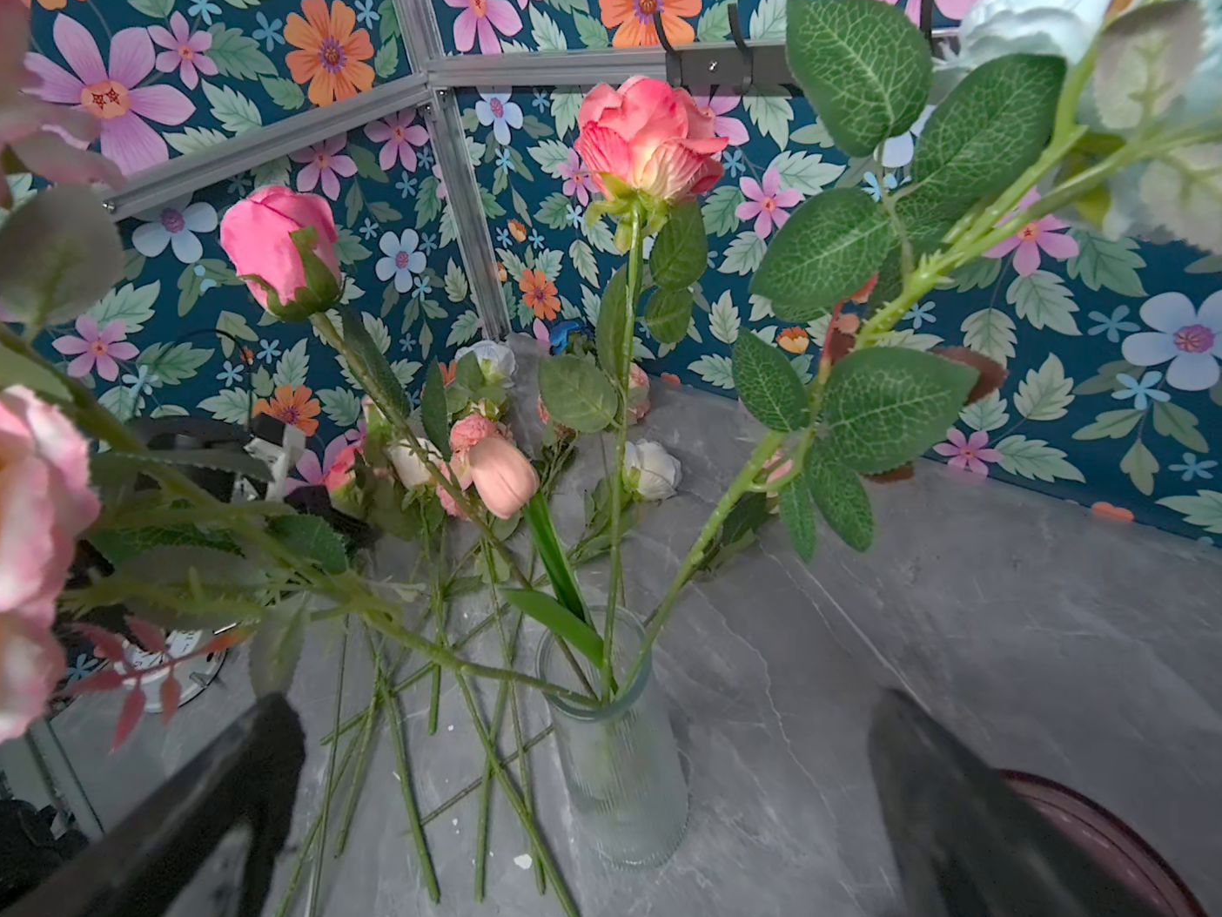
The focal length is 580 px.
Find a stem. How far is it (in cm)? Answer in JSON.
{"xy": [635, 217], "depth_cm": 29.9}
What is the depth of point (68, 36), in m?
0.536
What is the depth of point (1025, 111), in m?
0.156
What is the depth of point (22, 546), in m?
0.112
